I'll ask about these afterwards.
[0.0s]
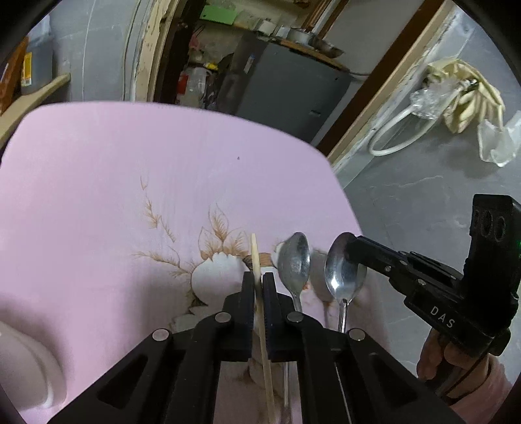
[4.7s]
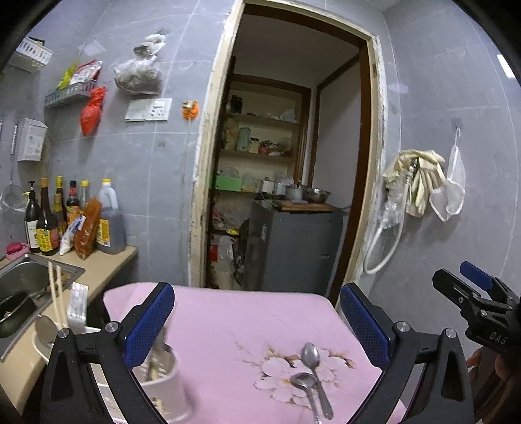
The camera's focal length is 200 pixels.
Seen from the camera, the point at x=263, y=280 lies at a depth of 1185 mm.
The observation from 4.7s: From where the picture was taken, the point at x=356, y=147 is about 1099 mm away.
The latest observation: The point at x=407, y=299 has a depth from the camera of 616 mm.
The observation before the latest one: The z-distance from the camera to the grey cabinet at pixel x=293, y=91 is 769 mm.
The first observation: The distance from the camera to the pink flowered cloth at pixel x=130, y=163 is 163 mm.
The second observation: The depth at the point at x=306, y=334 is 372 mm.
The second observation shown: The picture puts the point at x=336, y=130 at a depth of 1350 mm.
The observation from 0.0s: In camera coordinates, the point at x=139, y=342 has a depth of 103 mm.
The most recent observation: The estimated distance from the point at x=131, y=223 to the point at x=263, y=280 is 817 mm.
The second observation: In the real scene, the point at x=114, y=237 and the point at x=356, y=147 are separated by 1353 mm, point to point.
